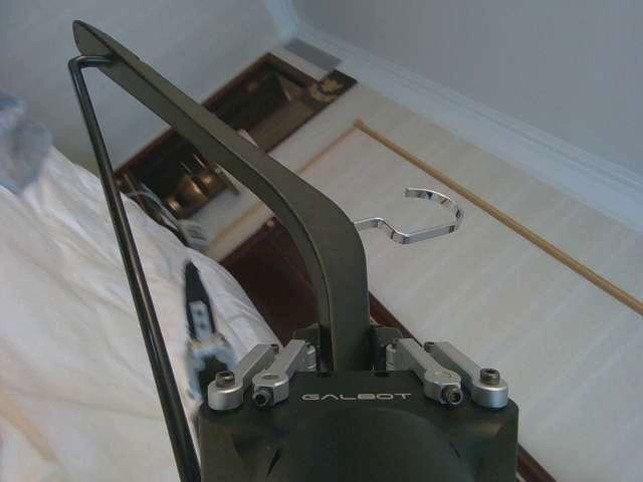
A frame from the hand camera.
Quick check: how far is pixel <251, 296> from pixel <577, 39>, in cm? Best guess: 197.2 cm.
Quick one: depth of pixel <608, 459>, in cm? The camera is 142.9 cm from pixel <608, 459>.
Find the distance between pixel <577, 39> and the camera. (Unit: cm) It's about 167.2 cm away.
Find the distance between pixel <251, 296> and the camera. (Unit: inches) Close to 88.4 in.
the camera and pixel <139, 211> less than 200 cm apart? yes
